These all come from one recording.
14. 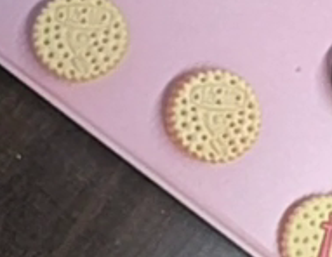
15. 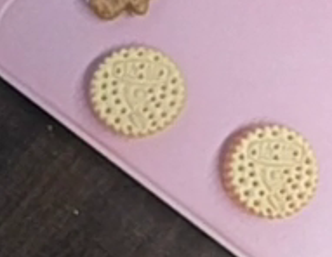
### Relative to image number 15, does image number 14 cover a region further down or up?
down

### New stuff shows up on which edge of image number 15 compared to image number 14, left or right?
left

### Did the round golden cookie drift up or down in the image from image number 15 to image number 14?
up

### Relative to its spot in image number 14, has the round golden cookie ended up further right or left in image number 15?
right

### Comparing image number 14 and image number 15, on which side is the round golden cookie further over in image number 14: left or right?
left

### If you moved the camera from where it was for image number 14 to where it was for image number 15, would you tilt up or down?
up

